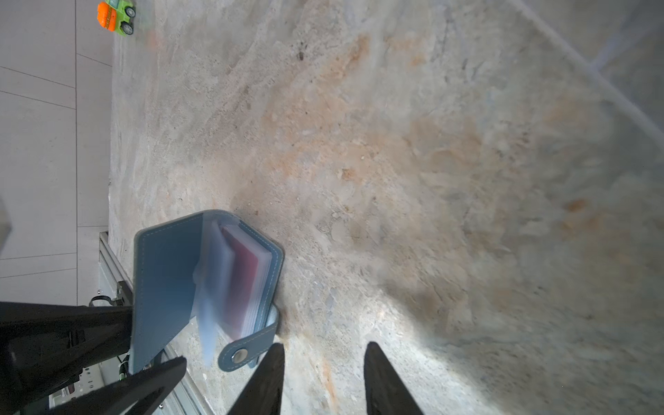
- fingertip approach distance the red credit card at (x=247, y=284): 7.8 centimetres
- side offset from the fingertips to the red credit card at (x=247, y=284): left: 5.3 centimetres
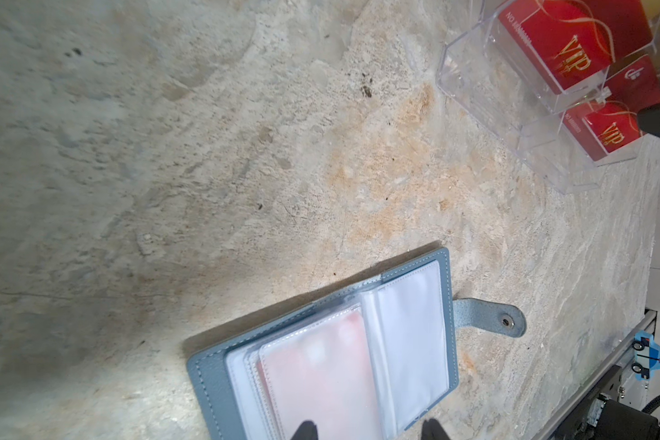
- fingertip approach distance the slate-blue card holder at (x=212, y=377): 3.3 centimetres
- side offset from the fingertips to the slate-blue card holder: left: 6.4 centimetres
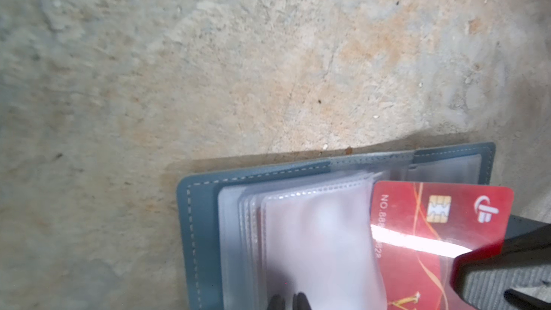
- fingertip approach distance the red card at (x=426, y=274): 1.5 centimetres
- side offset from the fingertips to the red card at (x=426, y=274): right: 6.2 centimetres
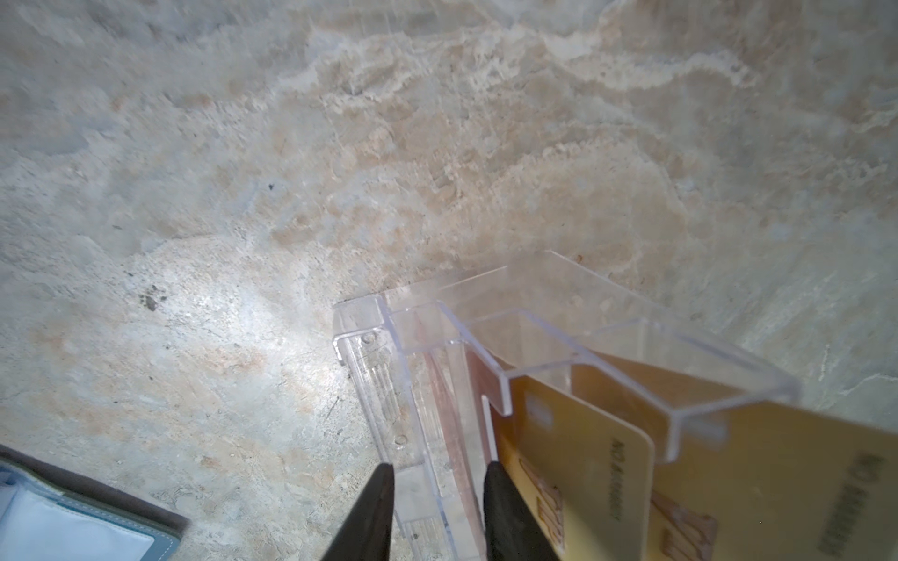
- fingertip approach distance the red card at (x=449, y=413): 6.6 centimetres
- side offset from the fingertips to the red card at (x=449, y=413): right: 1.1 centimetres
